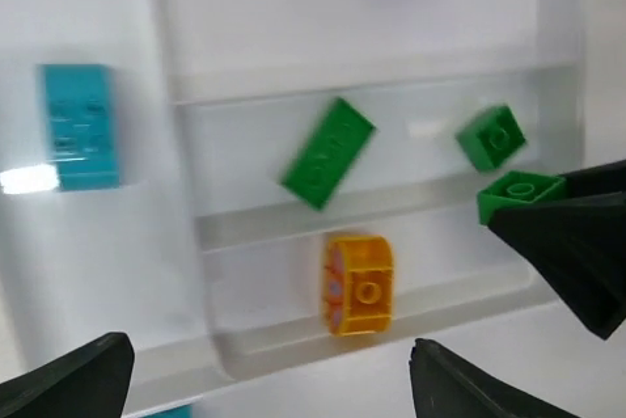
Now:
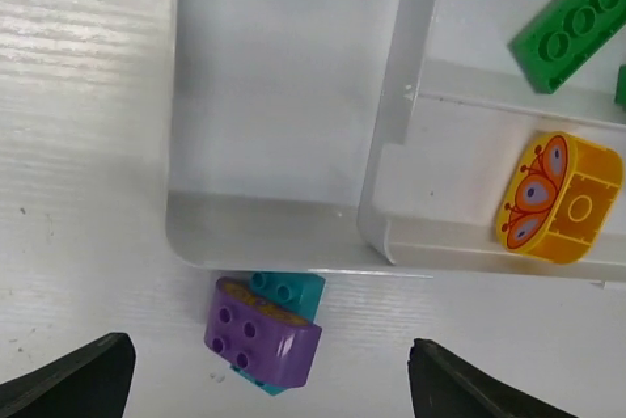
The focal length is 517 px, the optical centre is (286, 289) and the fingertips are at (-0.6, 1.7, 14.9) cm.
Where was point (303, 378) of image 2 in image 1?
out of view
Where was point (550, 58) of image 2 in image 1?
[313, 186]
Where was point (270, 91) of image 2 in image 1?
[100, 278]
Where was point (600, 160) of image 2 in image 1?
[370, 253]
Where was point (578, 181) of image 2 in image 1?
[355, 275]
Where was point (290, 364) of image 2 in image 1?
out of view
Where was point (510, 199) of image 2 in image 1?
[324, 293]
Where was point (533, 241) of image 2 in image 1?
[341, 327]
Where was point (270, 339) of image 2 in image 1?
out of view
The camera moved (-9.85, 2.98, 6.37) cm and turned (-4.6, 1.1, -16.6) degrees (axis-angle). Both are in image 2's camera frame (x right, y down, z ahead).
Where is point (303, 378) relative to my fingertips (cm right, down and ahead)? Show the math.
Match in image 1: out of view, so can't triangulate
Depth by eye ≈ 24.6 cm
Right of the camera = (x - centre x) × depth / focal length = (303 - 286) × 24.6 / 517 = 0.8 cm
Down from the camera = (y - centre y) × depth / focal length = (378 - 289) × 24.6 / 517 = 4.2 cm
Offset = (right, down, depth) - fingertips = (0.8, 4.2, 24.6) - (-0.6, 1.7, 14.9) = (1.4, 2.5, 9.7) cm
Between the fingers? no
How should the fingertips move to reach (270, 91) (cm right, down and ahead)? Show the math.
Match in image 1: (100, 278)
Lens distortion: small
Corrected for the turn = (100, 278) rotated by (4.6, -1.1, 16.6) degrees = (104, 182)
Parallax in x = 104 - 270 = -166 px
Pixels from centre = 104 - 286 = -182 px
Depth = (focal length × move right - pixels from centre × move ahead) / parallax = (517 × (-9.85) - (-182) × 6.37) / (-166) = (-5092.45 - (-1159.34)) / (-166) = -3933.11 / (-166) = 23.7 cm
Right of the camera = (x - centre x) × depth / focal length = (270 - 286) × 23.7 / 517 = -0.7 cm
Down from the camera = (y - centre y) × depth / focal length = (91 - 289) × 23.7 / 517 = -9.1 cm
Offset = (right, down, depth) - fingertips = (-0.7, -9.1, 23.7) - (-0.6, 1.7, 14.9) = (-0.1, -10.8, 8.8) cm
Between the fingers? no
